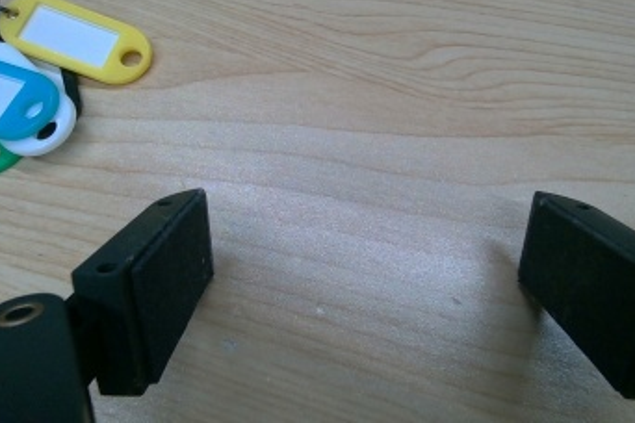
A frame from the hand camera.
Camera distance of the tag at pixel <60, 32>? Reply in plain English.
Close to 129 millimetres.

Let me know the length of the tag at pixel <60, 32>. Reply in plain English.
Somewhere around 46 millimetres.

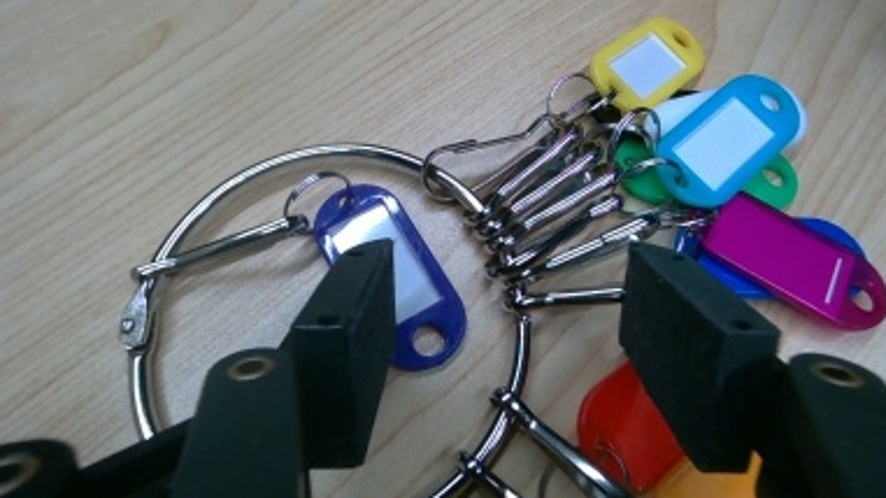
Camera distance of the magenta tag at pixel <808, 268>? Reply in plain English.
Close to 114 millimetres.

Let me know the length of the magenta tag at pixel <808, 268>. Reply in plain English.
Somewhere around 42 millimetres.

